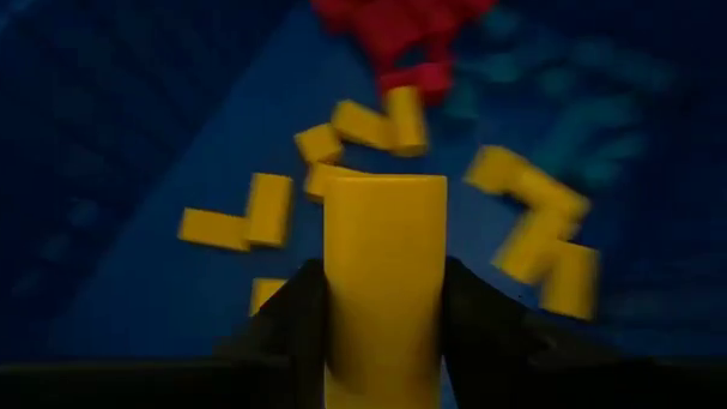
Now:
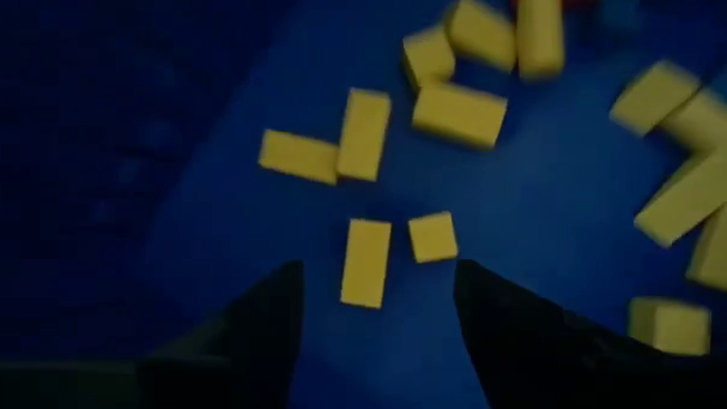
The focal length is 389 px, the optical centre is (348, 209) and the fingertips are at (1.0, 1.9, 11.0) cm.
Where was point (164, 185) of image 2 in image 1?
[86, 258]
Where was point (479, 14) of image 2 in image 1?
[359, 113]
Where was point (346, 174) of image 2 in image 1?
[255, 241]
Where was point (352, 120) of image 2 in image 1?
[256, 196]
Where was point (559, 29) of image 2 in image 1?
[419, 120]
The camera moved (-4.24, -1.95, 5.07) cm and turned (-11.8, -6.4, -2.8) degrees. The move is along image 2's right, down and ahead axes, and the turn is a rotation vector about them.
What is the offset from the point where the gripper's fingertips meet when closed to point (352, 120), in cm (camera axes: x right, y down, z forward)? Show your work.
Match in image 1: (256, 196)
Lens distortion: small
With the camera's turn undone = (256, 196) rotated by (11.8, 6.4, 2.8) degrees = (302, 112)
Shift in x = 302 - 352 = -50 px
Pixels from centre = 302 - 348 = -46 px
Depth = (focal length * move right - pixels from centre * move ahead) / shift = (389 * (-4.24) - (-46) * 5.07) / (-50) = (-1649.36 - (-233.22)) / (-50) = -1416.14 / (-50) = 28.3 cm
Right of the camera = (x - centre x) * depth / focal length = (352 - 348) * 28.3 / 389 = 0.3 cm
Down from the camera = (y - centre y) * depth / focal length = (120 - 209) * 28.3 / 389 = -6.5 cm
From the fingertips = (right, down, depth) - fingertips = (0.3, -6.5, 28.3) - (1.0, 1.9, 11.0) = (-0.7, -8.4, 17.3) cm
Would closing now pinch that exact spot? no
